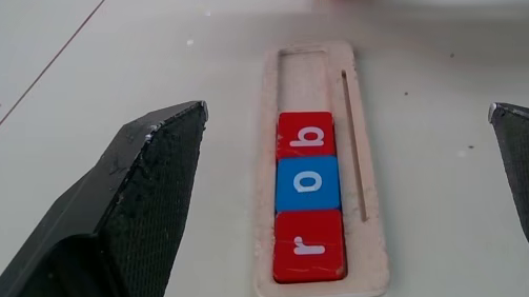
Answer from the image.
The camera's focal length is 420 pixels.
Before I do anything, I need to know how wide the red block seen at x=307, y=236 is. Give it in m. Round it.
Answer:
~0.03 m.
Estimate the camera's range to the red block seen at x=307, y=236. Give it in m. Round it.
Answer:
~0.18 m.
